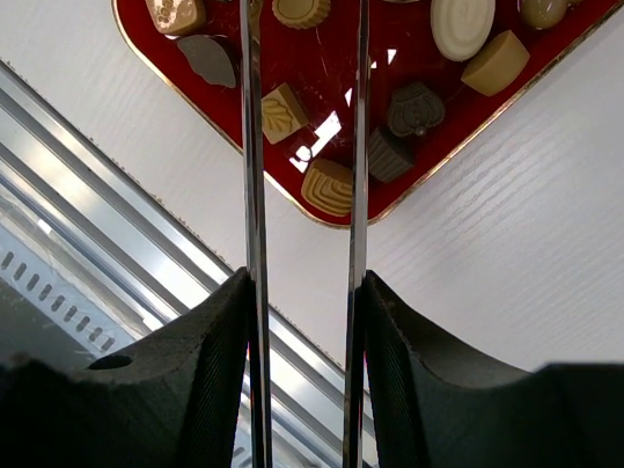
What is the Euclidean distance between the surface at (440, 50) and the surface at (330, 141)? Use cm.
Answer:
6.6 cm.
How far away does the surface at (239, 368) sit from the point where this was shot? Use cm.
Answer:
11.0 cm.
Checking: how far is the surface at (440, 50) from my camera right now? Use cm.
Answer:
19.6 cm.
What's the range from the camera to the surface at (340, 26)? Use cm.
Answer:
20.6 cm.
